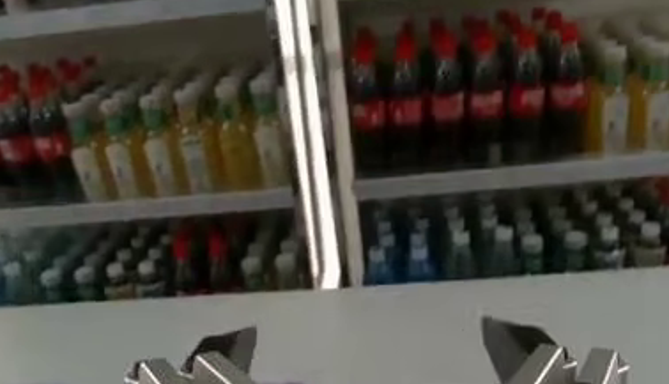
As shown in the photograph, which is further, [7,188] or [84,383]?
[7,188]

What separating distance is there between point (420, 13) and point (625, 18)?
1.068ft

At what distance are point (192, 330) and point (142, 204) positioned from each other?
34.3 cm

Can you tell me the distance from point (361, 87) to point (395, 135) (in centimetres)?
7.8

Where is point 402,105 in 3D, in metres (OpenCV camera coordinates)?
(0.090, -0.113, 0.769)

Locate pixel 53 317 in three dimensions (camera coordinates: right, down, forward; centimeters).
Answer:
(-28.7, 12.9, 60.2)

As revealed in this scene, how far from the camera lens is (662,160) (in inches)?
29.65

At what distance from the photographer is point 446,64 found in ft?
2.50

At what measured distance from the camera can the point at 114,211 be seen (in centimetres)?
83.0

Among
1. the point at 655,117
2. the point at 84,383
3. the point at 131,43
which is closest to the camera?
the point at 84,383

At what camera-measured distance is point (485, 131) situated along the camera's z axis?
776 millimetres

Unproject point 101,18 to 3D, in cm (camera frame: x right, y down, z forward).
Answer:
(-29.1, -21.7, 74.7)

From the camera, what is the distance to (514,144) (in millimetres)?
790

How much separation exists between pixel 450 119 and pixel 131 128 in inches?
17.44

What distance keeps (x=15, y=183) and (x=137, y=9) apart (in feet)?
1.13

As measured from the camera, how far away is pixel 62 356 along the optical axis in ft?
1.75

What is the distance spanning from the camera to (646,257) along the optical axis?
781 millimetres

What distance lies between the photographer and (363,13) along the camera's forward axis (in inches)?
36.25

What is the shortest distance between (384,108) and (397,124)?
0.03m

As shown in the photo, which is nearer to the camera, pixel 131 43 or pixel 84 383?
pixel 84 383

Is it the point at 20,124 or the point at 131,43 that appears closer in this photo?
the point at 20,124

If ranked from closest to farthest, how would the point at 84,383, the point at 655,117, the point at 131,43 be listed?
1. the point at 84,383
2. the point at 655,117
3. the point at 131,43

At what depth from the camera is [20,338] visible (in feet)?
1.92
